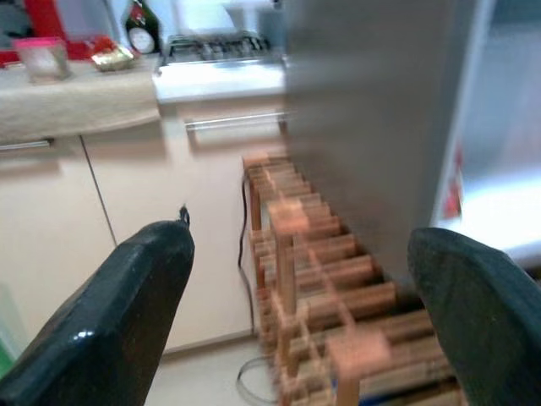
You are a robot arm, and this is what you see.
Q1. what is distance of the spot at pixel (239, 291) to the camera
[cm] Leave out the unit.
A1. 89.1

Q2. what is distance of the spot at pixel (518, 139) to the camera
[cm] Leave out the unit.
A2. 54.1

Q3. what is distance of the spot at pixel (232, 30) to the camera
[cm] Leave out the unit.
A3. 88.7

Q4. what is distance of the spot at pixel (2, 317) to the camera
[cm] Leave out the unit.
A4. 75.6

